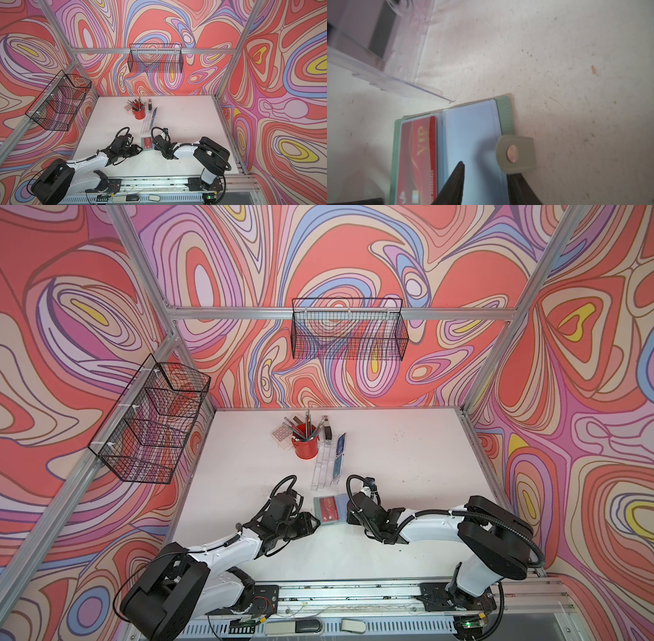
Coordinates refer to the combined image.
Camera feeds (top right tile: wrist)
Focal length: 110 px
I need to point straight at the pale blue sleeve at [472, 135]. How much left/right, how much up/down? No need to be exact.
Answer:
Left: 11 mm and up: 3 mm
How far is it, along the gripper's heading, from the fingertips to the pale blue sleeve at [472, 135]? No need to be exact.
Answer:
Approx. 33 mm
